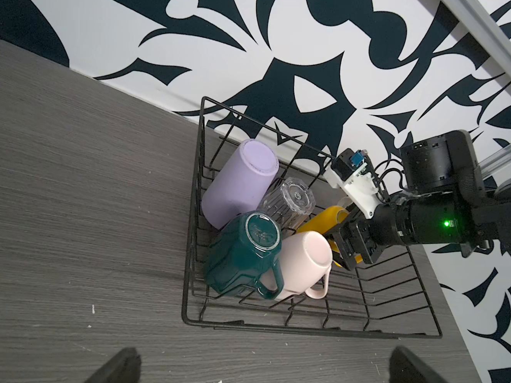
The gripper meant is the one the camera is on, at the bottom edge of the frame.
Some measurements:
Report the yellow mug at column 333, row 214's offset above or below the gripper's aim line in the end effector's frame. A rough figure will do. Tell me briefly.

The gripper should go 10 cm down.

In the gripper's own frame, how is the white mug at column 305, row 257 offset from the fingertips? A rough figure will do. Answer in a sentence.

The gripper should go 6 cm right, 11 cm down and 22 cm forward.

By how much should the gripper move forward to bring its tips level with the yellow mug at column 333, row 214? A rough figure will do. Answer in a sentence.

Along the gripper's pointing direction, the yellow mug at column 333, row 214 lies ahead of the fingertips by 32 cm.

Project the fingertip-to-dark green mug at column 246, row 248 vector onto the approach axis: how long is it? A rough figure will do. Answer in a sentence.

Measured along the approach axis, the fingertips are short of the dark green mug at column 246, row 248 by 19 cm.

